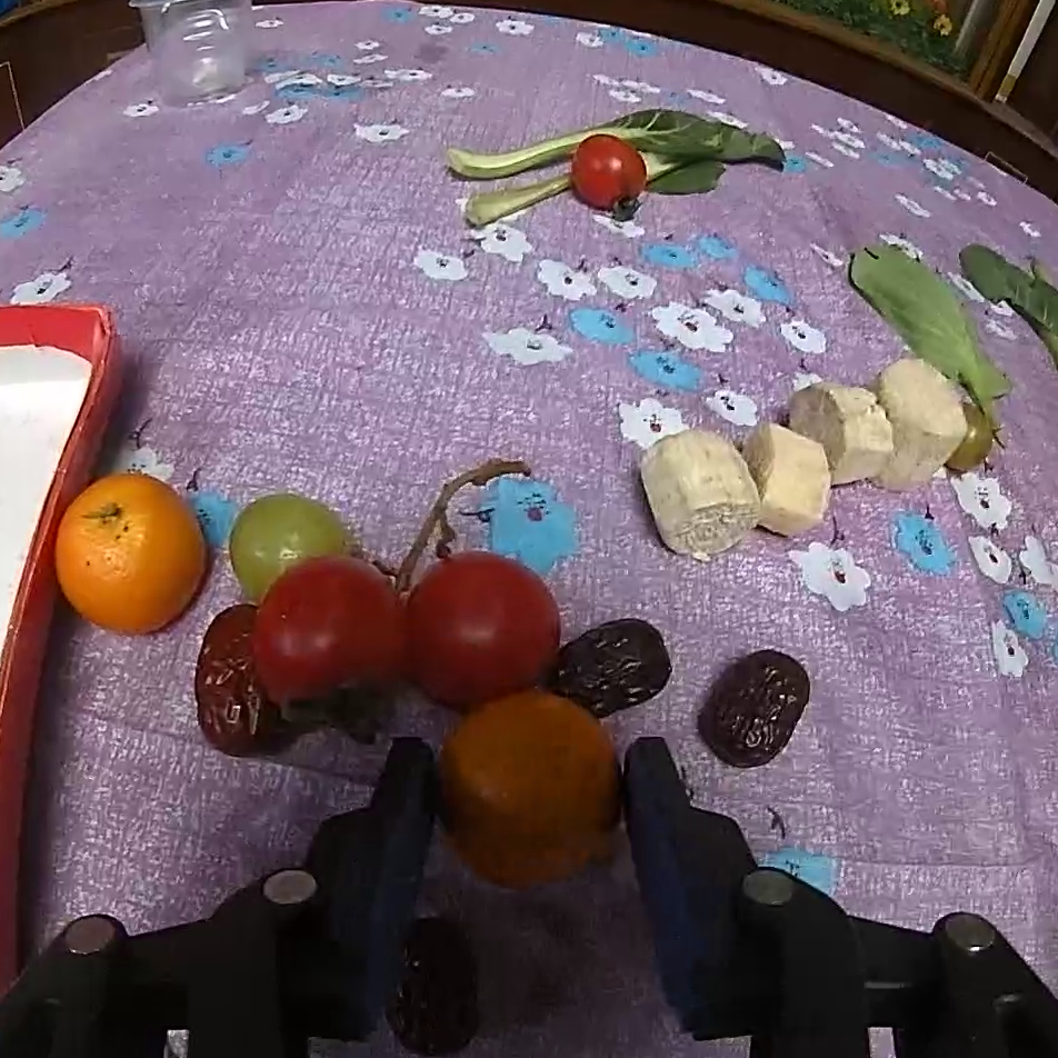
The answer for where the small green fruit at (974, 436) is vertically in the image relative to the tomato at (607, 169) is down.
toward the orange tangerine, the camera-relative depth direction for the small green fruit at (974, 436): closer
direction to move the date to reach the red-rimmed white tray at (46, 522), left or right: left
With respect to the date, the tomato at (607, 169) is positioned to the right in the frame.
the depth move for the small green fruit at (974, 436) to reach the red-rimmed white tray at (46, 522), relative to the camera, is closer
